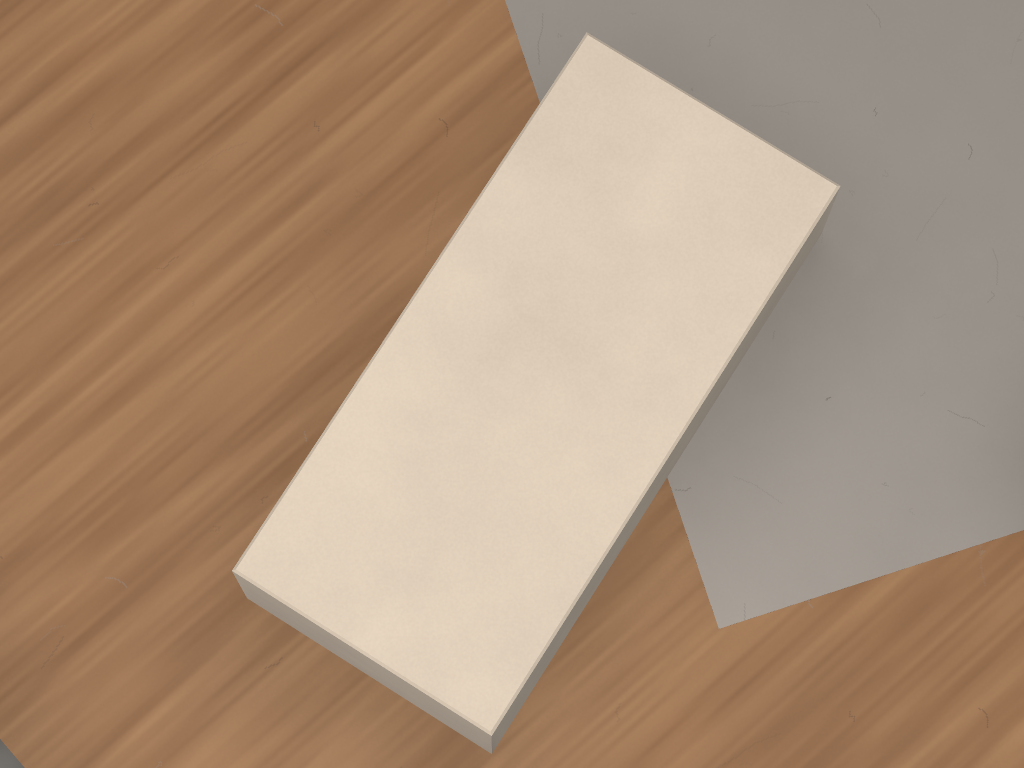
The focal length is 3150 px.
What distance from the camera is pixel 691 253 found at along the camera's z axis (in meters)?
0.846

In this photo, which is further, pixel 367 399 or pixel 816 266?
pixel 816 266

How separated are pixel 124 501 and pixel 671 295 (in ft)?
0.550

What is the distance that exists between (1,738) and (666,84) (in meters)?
0.258

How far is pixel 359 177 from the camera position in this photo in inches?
35.68

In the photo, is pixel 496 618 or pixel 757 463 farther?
pixel 757 463

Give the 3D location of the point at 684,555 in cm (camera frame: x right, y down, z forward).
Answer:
(4.8, 4.8, 88.4)

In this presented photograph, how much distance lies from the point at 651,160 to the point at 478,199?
48 millimetres

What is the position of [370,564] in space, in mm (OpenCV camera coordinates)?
(-37, 48, 829)

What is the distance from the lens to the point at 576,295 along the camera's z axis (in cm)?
84.4

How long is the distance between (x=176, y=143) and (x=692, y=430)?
0.173 meters

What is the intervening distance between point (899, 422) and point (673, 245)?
0.307 ft

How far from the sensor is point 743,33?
3.004ft

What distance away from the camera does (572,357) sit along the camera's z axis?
840 millimetres

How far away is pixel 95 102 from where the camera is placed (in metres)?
0.910

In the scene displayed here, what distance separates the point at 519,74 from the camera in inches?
35.94

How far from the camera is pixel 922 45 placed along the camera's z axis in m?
0.915

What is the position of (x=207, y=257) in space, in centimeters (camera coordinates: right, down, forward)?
(-8.7, -3.6, 90.1)

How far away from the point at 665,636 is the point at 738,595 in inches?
0.93

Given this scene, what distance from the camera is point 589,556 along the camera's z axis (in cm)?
82.9
